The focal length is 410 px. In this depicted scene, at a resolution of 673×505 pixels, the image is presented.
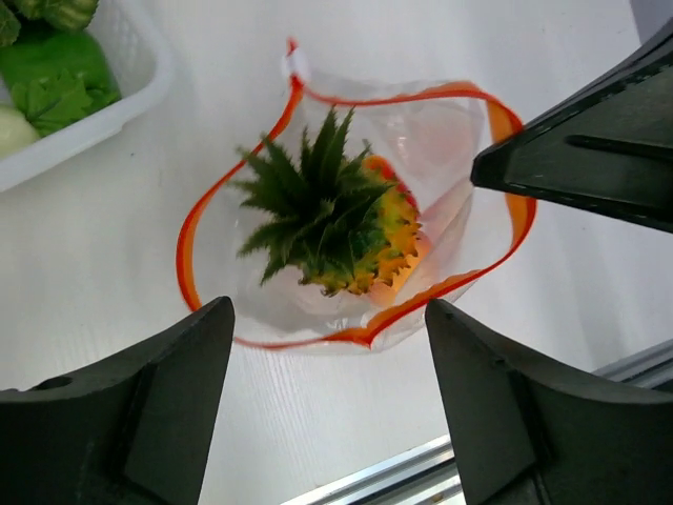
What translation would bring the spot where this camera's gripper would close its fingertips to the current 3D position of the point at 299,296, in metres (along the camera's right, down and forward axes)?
(-0.036, 0.020, 0.253)

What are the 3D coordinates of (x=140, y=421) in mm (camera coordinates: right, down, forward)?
(-38, 32, 78)

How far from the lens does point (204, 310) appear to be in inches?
5.05

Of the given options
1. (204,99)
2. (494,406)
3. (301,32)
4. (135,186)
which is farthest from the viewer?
(301,32)

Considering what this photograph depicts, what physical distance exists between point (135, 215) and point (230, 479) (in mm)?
248

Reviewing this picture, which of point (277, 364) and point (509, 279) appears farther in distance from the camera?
point (509, 279)

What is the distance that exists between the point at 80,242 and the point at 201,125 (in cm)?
15.1

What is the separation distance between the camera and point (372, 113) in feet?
1.516

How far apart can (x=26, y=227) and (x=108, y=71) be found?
144 mm

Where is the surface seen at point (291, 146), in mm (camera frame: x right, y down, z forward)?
(-48, -113, 422)

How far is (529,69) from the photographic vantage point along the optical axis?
56.5cm

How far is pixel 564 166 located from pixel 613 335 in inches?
20.28

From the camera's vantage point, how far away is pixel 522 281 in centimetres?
50.8

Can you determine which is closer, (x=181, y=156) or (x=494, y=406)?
(x=494, y=406)

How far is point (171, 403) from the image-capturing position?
9.3 cm

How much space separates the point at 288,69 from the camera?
433 mm

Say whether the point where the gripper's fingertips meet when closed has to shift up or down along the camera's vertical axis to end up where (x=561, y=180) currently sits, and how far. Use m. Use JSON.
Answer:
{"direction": "up", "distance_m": 0.048}

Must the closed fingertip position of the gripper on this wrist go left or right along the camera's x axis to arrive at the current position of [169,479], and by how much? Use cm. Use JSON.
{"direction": "left", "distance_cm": 3.6}

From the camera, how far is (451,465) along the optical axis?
1.441 feet

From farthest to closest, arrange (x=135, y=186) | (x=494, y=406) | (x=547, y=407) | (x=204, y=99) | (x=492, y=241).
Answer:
(x=492, y=241) → (x=204, y=99) → (x=135, y=186) → (x=494, y=406) → (x=547, y=407)

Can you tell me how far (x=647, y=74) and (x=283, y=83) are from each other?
35.6 centimetres

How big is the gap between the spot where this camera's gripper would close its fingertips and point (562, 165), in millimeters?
102

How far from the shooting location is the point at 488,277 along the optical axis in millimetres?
490

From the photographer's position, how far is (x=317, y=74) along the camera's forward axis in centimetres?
44.4

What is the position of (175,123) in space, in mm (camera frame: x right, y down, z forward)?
(-154, -125, 384)

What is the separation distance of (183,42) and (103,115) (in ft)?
0.573

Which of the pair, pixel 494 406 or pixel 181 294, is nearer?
pixel 494 406
